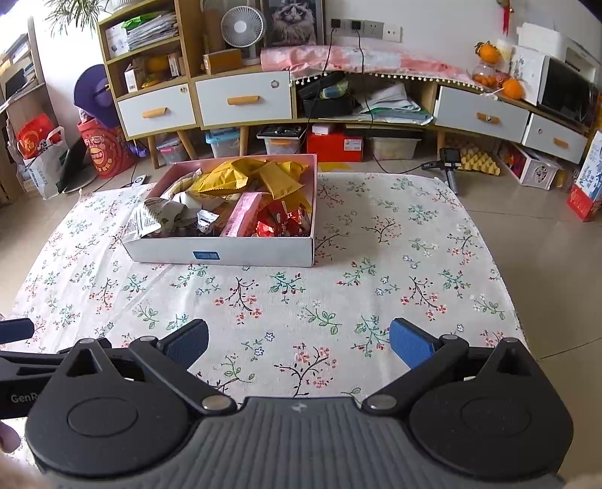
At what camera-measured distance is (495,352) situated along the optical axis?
6.9cm

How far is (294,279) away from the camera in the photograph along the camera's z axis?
31.5 cm

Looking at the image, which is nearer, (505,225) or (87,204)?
(87,204)

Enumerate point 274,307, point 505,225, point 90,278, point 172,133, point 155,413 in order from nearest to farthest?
point 155,413, point 274,307, point 90,278, point 505,225, point 172,133

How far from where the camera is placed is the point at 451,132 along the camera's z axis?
99.2 cm

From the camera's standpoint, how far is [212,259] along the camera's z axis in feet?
1.06

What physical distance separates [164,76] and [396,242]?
3.981ft

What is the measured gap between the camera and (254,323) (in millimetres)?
277

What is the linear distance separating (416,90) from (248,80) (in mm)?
685

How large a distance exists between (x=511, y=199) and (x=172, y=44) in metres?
1.62

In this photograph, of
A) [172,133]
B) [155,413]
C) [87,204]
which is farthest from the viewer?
[172,133]

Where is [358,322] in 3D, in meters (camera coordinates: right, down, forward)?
(0.061, 0.068, 0.274)

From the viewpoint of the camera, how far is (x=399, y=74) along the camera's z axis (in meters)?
0.82

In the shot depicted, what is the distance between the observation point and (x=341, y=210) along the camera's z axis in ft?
1.31

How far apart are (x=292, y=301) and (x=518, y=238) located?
0.98 m

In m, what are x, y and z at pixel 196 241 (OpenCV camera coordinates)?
(-0.116, -0.016, 0.304)

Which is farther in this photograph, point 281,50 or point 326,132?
point 326,132

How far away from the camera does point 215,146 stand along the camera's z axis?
1.12 metres

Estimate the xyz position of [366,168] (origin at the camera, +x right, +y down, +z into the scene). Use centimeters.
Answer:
(27.4, -35.4, 107.5)

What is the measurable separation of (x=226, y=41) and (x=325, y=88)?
460 millimetres

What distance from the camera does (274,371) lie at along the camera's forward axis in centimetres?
24.2

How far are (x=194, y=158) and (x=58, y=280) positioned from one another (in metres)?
0.97
